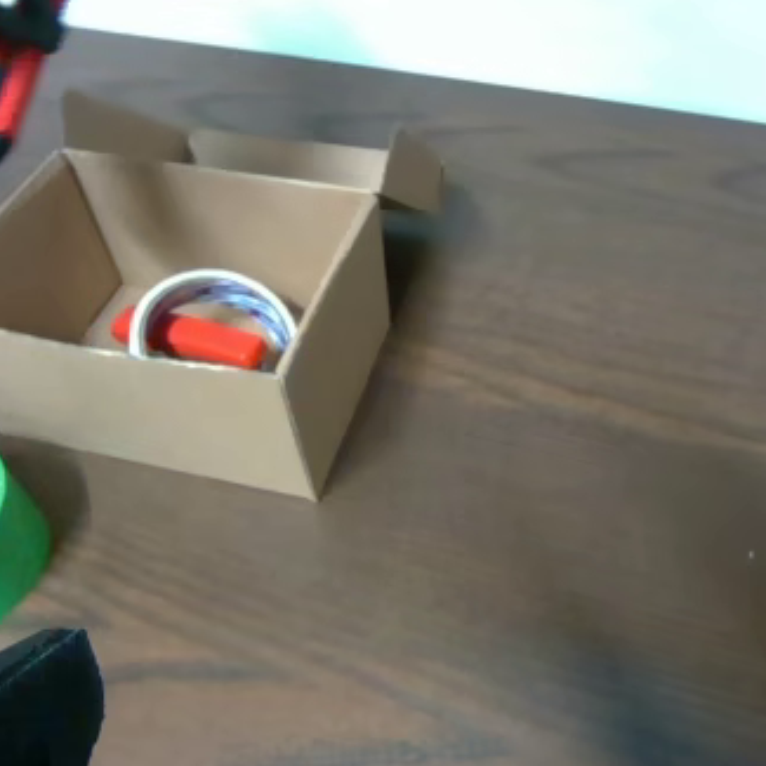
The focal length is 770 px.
Depth reading at the wound roll near (203, 288)? Answer in cm. Round it. Tell me briefly.
I'd estimate 43 cm.
How far is the short stick near (220, 340) laterally from where the fingertips are? Answer in cm. Round it. Tell me briefly.
Best guess: 13 cm to the left.
Determine if the end effector, advanced 20 cm along its pointing direction, would still be short of the short stick near (220, 340).
Yes
what sideways move puts the gripper in line with the wound roll near (203, 288)? Answer in cm. Round it. Tell me briefly.
15 cm to the left or so.
